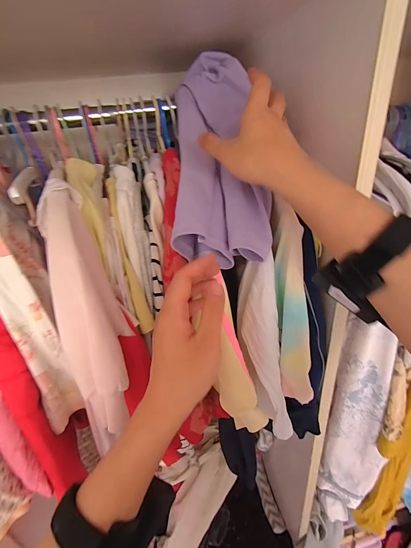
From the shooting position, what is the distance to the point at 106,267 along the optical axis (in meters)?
0.352

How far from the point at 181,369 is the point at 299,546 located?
0.736m

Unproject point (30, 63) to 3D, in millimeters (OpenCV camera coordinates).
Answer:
(-320, -386, 506)

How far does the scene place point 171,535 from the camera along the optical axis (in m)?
0.664

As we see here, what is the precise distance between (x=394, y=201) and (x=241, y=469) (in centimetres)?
57.4

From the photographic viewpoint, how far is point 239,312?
37.9 cm

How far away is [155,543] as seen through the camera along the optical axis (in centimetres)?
67.6

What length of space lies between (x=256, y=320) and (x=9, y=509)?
1.234 feet

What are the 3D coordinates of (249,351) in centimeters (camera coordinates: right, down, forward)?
(5.7, 10.1, 36.2)

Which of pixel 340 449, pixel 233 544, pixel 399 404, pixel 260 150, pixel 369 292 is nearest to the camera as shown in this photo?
pixel 369 292

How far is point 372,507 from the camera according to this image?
59.0cm

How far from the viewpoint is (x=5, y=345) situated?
324mm

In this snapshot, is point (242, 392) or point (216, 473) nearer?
point (242, 392)

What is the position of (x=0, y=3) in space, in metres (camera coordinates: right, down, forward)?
(-0.331, -0.437, 0.446)

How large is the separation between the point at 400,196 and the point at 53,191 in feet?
1.530

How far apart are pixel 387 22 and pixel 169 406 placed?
0.355 m

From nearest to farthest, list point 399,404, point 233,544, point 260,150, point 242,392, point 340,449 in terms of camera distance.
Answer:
point 260,150 → point 242,392 → point 399,404 → point 340,449 → point 233,544

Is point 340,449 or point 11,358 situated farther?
point 340,449

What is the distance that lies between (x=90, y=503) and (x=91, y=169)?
0.360 metres

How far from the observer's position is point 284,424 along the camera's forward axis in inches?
15.19

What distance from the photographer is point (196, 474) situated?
70.7 centimetres

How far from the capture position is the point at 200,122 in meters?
0.384

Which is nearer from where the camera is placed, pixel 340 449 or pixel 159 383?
pixel 159 383
